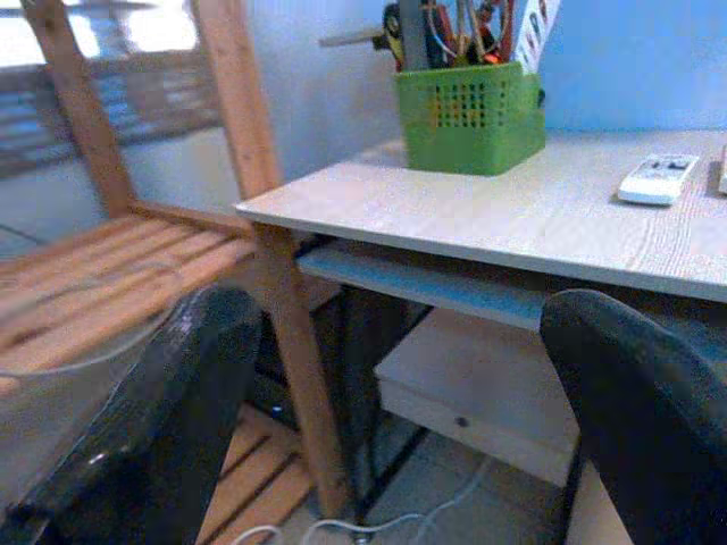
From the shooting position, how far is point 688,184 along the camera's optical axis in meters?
0.447

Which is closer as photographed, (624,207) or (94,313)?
(624,207)

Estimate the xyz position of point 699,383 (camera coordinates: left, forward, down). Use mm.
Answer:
(-47, 64, 16)

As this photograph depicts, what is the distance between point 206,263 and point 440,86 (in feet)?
1.222

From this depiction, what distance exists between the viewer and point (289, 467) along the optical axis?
2.873 feet

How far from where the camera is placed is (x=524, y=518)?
87.5cm

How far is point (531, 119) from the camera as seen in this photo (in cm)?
58.3

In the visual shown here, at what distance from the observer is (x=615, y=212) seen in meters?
0.408

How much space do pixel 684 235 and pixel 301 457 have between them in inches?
29.68

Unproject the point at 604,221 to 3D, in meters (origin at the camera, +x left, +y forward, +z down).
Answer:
(-0.204, 0.394, -0.042)

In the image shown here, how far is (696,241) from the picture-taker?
0.343 m

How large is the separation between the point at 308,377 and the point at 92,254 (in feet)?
1.264

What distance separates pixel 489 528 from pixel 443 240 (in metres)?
0.707

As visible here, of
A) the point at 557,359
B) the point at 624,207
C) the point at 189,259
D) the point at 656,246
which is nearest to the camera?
the point at 557,359

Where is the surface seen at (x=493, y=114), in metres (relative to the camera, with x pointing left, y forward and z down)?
(-0.143, 0.522, -0.178)

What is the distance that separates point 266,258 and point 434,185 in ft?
0.773

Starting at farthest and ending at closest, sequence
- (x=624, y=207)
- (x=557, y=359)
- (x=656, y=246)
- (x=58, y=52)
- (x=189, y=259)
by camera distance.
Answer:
(x=58, y=52) > (x=189, y=259) > (x=624, y=207) > (x=656, y=246) > (x=557, y=359)

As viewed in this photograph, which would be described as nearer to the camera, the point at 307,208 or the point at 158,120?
the point at 307,208

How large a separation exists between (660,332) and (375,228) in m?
0.384

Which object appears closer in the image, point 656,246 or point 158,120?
point 656,246

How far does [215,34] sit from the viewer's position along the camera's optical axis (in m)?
0.515

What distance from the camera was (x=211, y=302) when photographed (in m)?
0.084

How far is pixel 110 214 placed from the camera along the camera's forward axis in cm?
88.5
